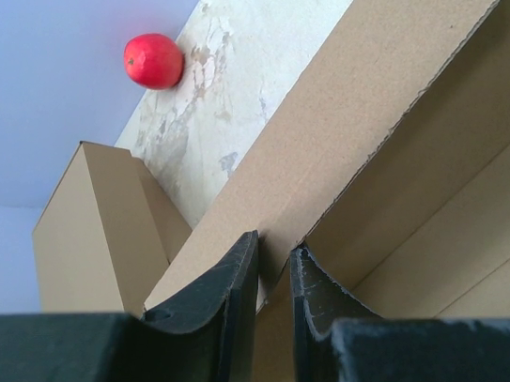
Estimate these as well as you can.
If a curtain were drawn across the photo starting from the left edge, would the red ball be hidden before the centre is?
Yes
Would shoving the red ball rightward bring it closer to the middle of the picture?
Yes
